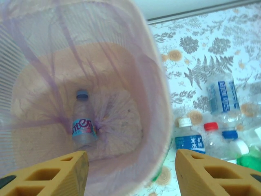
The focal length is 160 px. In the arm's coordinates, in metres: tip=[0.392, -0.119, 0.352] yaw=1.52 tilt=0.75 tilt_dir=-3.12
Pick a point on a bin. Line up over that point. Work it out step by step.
Bin: pixel (160, 98)
Where the gripper would land: (141, 150)
Gap right in the image ≈ 0.024 m
Gap up in the image ≈ 0.051 m
Image right, in the arm's axes = (cos(yaw), sin(yaw)) = (cos(1.52), sin(1.52)) = (0.051, 0.999)
Image up, in the arm's axes = (-sin(yaw), cos(yaw)) = (-0.999, 0.051)
Move = gap right × image right + gap up × image up = 0.024 × (0.051, 0.999) + 0.051 × (-0.999, 0.051) = (-0.050, 0.027) m
Target = tip + move = (0.392, -0.119) + (-0.050, 0.027) = (0.342, -0.092) m
Length of the move = √((-0.050)² + 0.027²) = 0.057 m
Lined up before moving (within 0.02 m)? 0.057 ≥ 0.02, so no
